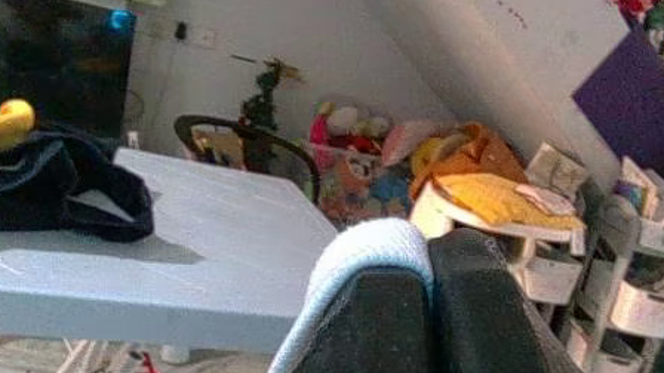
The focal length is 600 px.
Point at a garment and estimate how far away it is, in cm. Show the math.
Location: (25, 188)
Endpoints: (37, 229), (42, 130)
Size in pixels = √((42 − 37)² + (229 − 130)²) = 99 px
True size ≈ 11.2 cm
Distance from the camera = focal length × true size / size in pixels = 600 × 11.2 / 99 = 67.9 cm
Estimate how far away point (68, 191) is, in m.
0.68
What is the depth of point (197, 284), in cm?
62.5
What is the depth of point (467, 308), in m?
0.07
